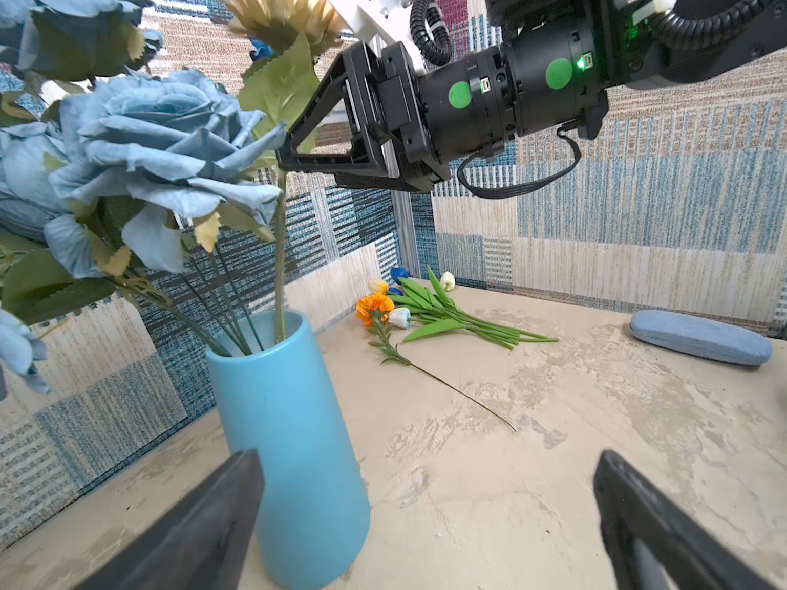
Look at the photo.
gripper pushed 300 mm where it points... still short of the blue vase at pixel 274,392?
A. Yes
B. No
B.

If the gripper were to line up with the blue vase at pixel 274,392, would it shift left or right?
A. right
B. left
B.

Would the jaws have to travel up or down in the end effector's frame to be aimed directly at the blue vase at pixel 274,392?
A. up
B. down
B.

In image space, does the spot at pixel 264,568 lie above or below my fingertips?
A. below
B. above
A.

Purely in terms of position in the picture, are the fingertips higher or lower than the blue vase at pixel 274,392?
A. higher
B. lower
B.

